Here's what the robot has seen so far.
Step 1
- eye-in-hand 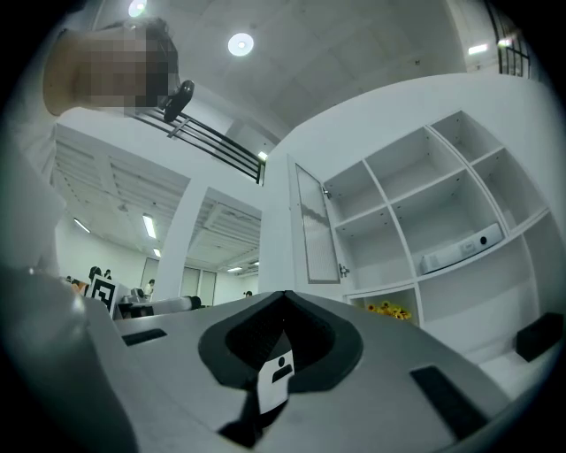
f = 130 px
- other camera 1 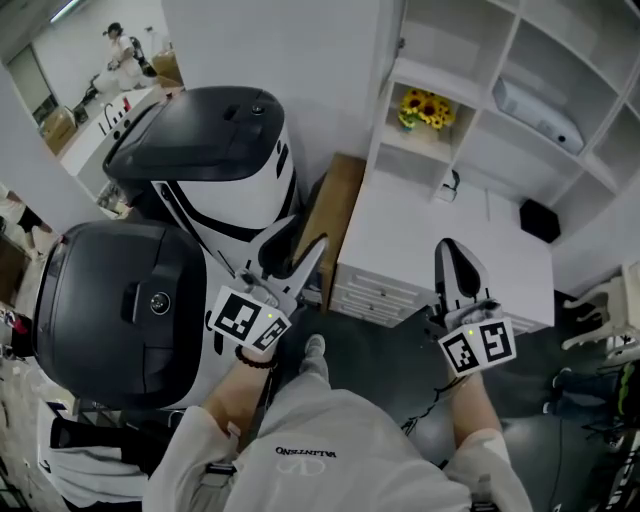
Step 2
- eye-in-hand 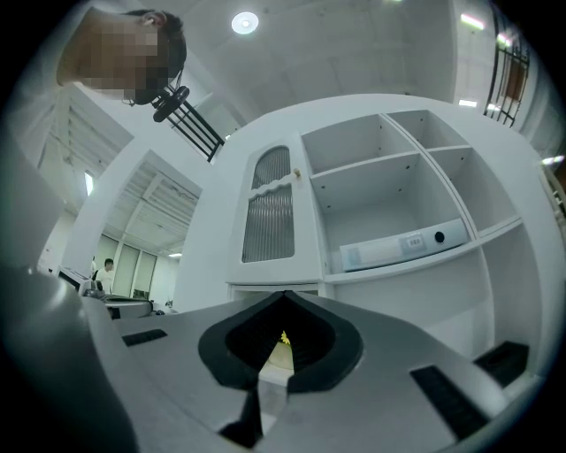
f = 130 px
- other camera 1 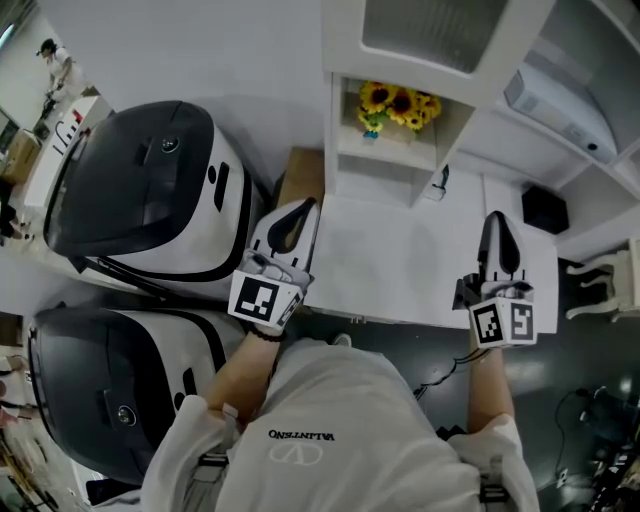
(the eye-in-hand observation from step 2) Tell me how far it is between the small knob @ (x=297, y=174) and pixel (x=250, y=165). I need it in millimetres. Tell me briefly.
Best guess: 318 millimeters.
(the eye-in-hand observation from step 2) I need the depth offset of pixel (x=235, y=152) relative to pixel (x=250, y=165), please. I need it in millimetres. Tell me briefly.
It's 896 millimeters farther away.
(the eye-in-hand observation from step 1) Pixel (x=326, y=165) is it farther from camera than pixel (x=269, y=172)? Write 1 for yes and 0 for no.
0
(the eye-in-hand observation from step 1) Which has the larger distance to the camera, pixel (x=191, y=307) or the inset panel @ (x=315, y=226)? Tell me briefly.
The farther one is the inset panel @ (x=315, y=226).
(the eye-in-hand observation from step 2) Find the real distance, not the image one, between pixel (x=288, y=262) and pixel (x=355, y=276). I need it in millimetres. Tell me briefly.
Estimated: 155 millimeters.
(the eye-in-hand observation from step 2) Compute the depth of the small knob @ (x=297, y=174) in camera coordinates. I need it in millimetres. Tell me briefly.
About 419 millimeters.
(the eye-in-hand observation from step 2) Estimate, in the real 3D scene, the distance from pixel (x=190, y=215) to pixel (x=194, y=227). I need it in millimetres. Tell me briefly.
About 1567 millimeters apart.
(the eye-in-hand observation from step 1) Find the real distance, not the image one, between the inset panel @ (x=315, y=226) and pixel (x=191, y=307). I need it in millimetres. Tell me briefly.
468 millimeters
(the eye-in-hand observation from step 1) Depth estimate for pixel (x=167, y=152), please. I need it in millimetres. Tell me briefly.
Depth: 1108 millimeters.
